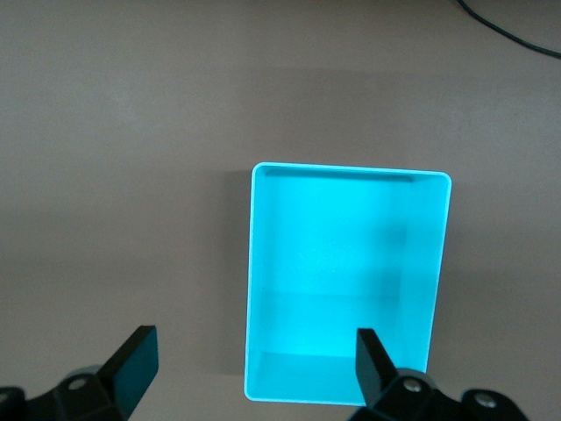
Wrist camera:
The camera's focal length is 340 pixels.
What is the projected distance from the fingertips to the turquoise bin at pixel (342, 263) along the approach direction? The turquoise bin at pixel (342, 263): 355 mm.
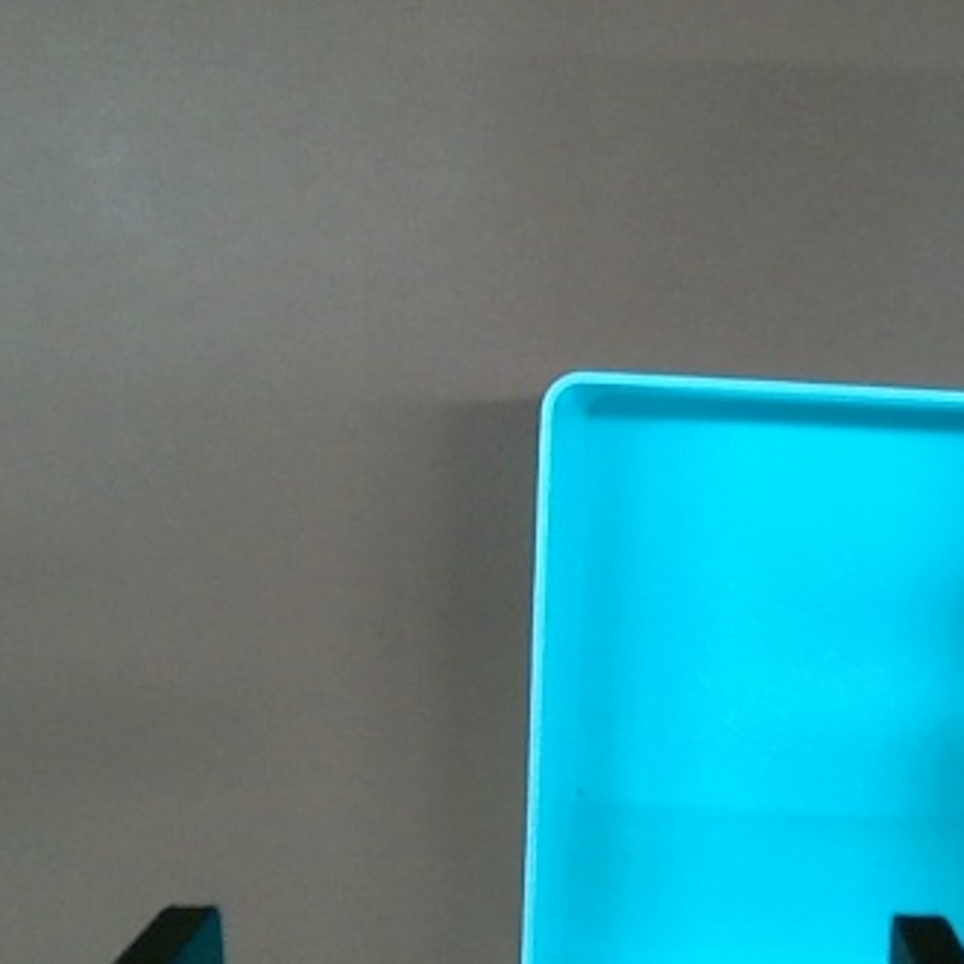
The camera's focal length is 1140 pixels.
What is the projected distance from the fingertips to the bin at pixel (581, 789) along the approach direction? The bin at pixel (581, 789): 358 mm.
